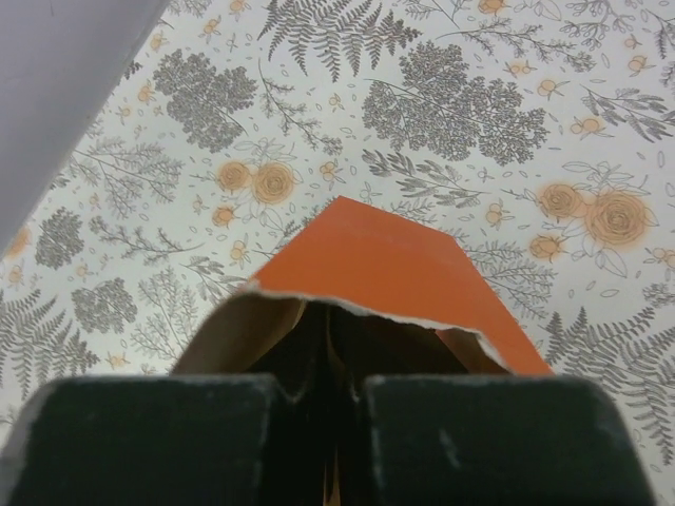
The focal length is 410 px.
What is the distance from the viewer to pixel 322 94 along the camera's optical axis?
0.380 m

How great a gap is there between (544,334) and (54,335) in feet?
1.437

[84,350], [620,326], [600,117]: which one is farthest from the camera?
[84,350]

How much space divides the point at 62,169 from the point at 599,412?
0.511 meters

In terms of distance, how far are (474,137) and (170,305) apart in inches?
11.98

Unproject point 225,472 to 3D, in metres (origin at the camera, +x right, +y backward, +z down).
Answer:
(-0.008, -0.030, 0.016)

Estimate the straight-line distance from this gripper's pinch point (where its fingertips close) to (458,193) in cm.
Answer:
22.6

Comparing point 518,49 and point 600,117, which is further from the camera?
point 518,49

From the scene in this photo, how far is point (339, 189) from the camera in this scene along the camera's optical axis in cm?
36.1

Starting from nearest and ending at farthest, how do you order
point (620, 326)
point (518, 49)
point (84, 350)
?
point (620, 326)
point (518, 49)
point (84, 350)

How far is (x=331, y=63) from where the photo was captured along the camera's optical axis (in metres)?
0.383

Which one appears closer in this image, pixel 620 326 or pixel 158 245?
pixel 620 326

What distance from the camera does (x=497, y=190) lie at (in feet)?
1.092

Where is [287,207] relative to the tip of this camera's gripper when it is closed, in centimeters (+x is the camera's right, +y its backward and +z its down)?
(-4.1, -21.9, -6.0)

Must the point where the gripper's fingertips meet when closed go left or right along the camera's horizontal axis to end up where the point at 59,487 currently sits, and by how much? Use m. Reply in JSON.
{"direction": "left", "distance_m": 0.017}

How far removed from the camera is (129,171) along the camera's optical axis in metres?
0.410

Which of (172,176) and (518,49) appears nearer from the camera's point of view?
(518,49)

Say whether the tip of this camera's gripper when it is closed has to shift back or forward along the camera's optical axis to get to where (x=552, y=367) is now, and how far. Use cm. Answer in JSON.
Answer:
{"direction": "forward", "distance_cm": 15.3}

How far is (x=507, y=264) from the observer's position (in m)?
0.322

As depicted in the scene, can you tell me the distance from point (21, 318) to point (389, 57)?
17.18 inches

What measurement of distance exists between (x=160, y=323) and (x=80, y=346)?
0.087 metres

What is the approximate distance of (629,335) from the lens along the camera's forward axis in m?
0.296

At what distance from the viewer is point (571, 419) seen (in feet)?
0.105

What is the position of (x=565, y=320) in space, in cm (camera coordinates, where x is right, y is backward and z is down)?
(17.2, -30.6, 5.0)

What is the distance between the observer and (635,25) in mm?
332

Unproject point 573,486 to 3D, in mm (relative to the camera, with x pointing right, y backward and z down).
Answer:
(17, -29, 16)

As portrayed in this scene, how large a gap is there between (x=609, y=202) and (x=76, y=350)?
18.87 inches
